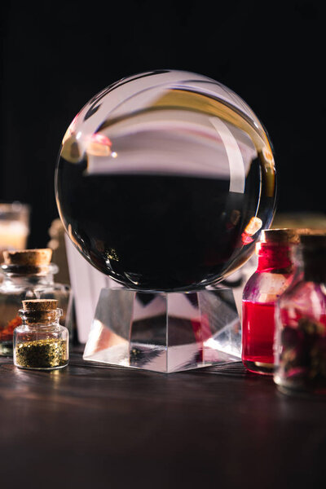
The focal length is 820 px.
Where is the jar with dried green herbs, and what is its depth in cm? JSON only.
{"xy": [41, 337], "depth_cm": 49.6}
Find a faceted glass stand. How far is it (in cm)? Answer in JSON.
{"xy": [165, 330], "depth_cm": 47.1}
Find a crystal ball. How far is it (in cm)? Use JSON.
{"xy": [166, 181], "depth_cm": 45.2}
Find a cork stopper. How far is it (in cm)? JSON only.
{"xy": [280, 235], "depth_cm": 47.3}
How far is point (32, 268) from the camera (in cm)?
56.5
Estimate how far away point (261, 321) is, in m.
0.474
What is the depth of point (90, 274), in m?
0.624
